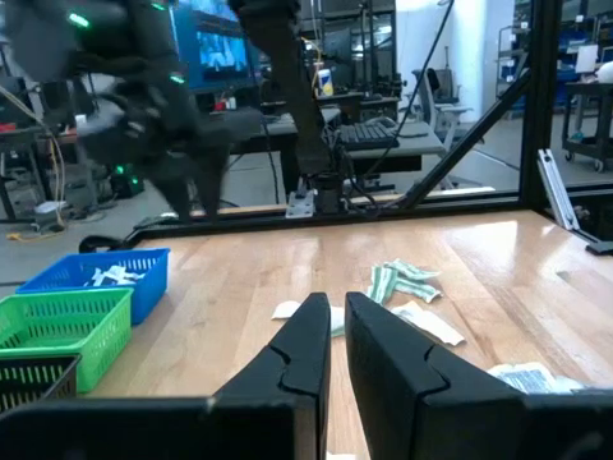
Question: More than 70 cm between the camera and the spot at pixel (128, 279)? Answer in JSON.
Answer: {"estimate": false}

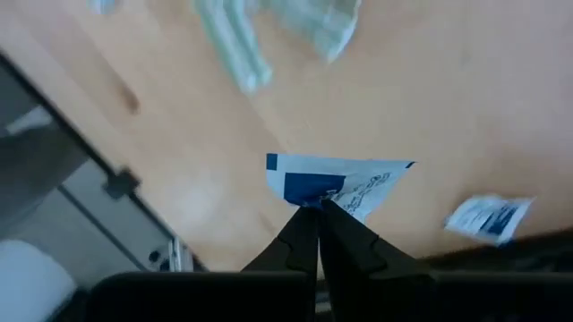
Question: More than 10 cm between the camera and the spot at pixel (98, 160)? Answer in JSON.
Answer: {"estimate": true}

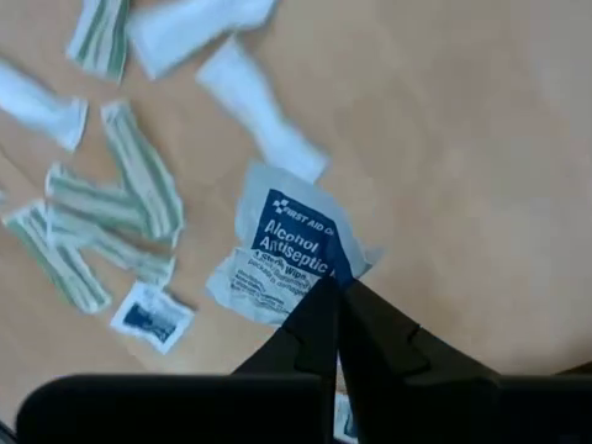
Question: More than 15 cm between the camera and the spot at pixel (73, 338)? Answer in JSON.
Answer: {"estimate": true}

